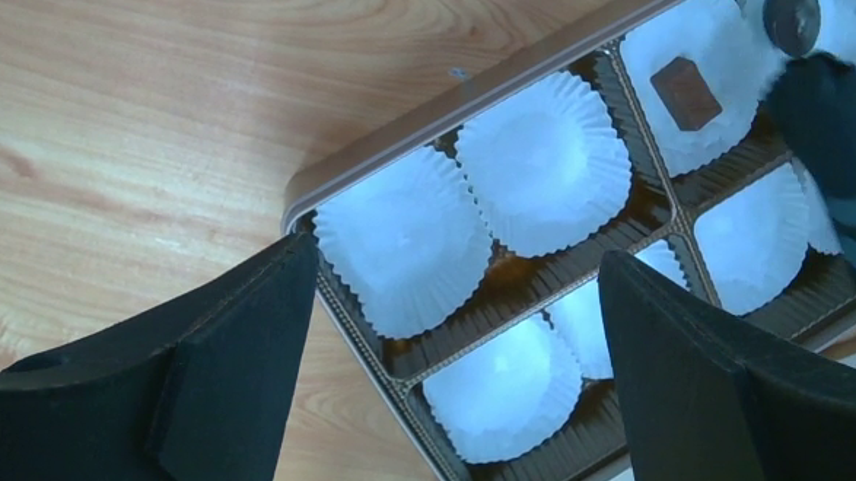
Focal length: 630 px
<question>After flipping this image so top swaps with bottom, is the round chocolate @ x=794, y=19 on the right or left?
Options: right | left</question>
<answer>right</answer>
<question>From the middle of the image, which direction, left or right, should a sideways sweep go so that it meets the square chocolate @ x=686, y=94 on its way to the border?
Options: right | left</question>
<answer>right</answer>
